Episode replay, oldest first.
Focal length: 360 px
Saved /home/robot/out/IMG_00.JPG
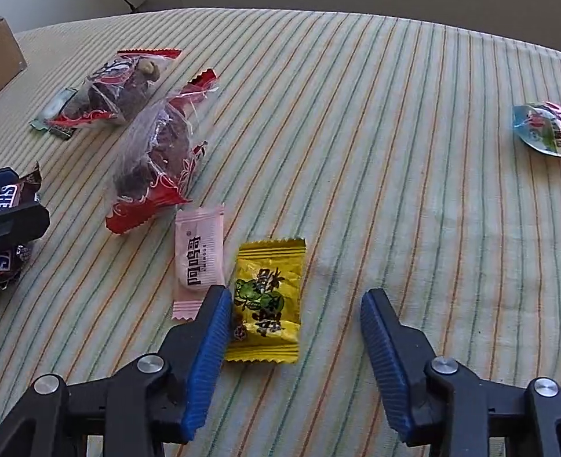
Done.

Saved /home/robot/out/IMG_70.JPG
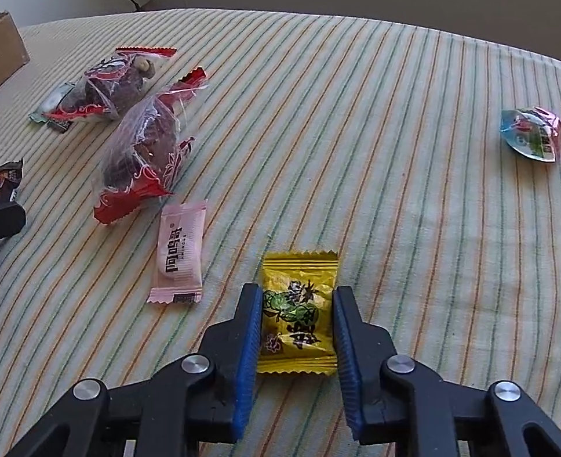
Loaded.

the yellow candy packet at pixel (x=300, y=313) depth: 117 mm
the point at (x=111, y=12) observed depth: 564 mm
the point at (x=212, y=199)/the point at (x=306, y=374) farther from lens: The point at (x=212, y=199)
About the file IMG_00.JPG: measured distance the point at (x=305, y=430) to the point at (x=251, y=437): 18 mm
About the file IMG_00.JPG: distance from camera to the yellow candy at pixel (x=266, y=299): 122 mm
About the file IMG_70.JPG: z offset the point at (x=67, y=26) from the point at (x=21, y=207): 162 mm
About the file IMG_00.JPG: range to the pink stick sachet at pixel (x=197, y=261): 138 mm
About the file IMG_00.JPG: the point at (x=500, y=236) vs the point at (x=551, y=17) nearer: The point at (x=500, y=236)
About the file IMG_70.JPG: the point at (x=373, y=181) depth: 155 mm
